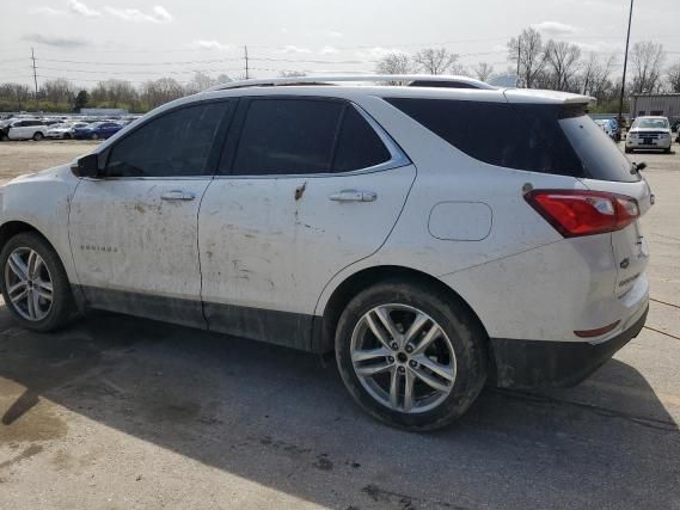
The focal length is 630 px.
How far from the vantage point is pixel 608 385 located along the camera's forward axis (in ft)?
13.0

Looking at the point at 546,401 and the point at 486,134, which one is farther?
the point at 546,401

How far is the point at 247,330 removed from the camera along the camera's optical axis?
12.6ft

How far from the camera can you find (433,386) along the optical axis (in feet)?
10.8

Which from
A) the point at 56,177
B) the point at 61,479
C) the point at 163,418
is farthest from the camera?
the point at 56,177

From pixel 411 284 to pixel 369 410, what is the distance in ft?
2.55

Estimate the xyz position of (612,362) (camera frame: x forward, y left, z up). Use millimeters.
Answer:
(4323, -1858, -733)

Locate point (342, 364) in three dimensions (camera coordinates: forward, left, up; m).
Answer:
(3.56, -0.01, -0.62)

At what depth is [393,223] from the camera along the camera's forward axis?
10.5 ft

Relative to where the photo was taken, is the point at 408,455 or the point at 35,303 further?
the point at 35,303

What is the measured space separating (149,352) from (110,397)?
72 centimetres

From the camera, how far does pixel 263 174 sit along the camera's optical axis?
370cm

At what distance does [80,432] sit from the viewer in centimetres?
338

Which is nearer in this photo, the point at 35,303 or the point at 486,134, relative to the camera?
the point at 486,134

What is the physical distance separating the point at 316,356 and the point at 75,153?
32.3 m

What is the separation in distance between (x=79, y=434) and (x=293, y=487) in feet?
4.15

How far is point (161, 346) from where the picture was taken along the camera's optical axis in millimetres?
4623

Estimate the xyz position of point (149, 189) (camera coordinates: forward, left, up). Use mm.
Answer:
(4092, 1241, 430)

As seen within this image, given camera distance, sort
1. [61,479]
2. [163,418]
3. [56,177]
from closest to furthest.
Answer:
[61,479]
[163,418]
[56,177]

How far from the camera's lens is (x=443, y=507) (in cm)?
276

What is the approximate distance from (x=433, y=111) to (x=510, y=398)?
178cm

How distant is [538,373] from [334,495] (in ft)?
3.75

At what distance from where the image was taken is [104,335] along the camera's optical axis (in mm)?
4836
